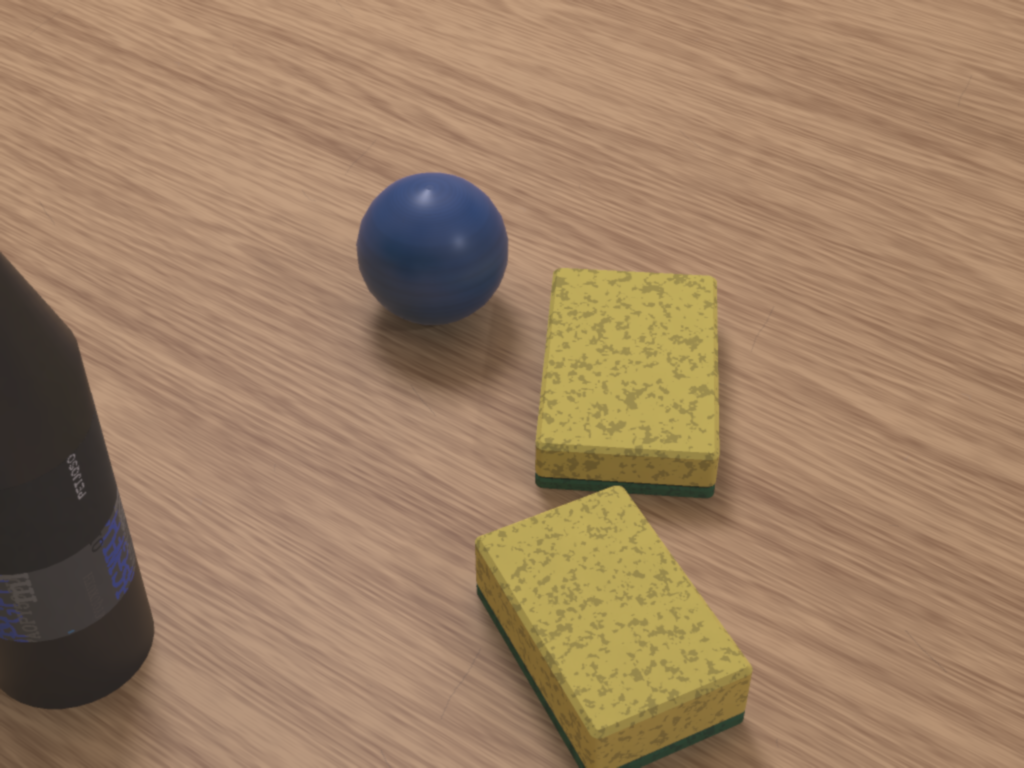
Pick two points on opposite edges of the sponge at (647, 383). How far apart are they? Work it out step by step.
Physical span ≈ 7.1 cm
Edges: (542, 378), (717, 387)
Span in the image = √((717 - 542)² + (387 - 378)²) = 175 px
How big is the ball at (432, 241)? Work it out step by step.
Physical span ≈ 6.5 cm
Edges: (432, 172), (432, 324)
Span in the image = 324 - 172 = 152 px
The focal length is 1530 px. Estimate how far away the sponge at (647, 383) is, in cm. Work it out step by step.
Depth = focal length · physical span / span in the image = 1530 · 7.1 / 175 = 62.1 cm
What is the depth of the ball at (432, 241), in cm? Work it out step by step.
Depth = focal length · physical span / span in the image = 1530 · 6.5 / 152 = 65.4 cm
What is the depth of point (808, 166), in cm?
76.9
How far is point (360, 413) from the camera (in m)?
0.646
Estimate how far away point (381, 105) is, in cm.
80.9
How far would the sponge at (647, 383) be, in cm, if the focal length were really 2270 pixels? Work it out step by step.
Depth = focal length · physical span / span in the image = 2270 · 7.1 / 175 = 92.1 cm
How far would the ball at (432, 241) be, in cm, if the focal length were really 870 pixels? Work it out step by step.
Depth = focal length · physical span / span in the image = 870 · 6.5 / 152 = 37.2 cm
